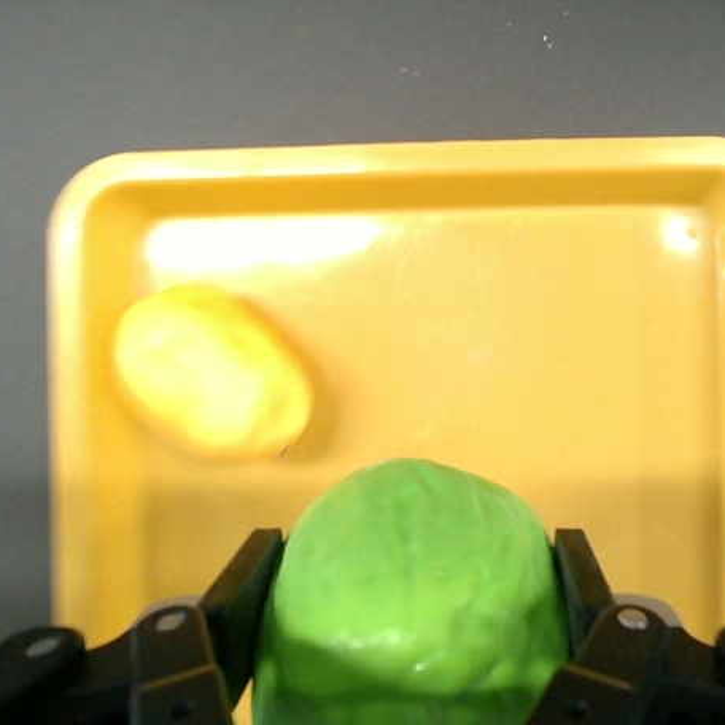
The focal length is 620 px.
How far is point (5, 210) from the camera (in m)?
0.311
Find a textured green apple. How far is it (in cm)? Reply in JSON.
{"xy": [415, 606], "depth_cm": 12.3}
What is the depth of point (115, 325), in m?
0.296
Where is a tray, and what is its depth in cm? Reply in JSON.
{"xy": [557, 318], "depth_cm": 30.0}
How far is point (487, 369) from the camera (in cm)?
30.1
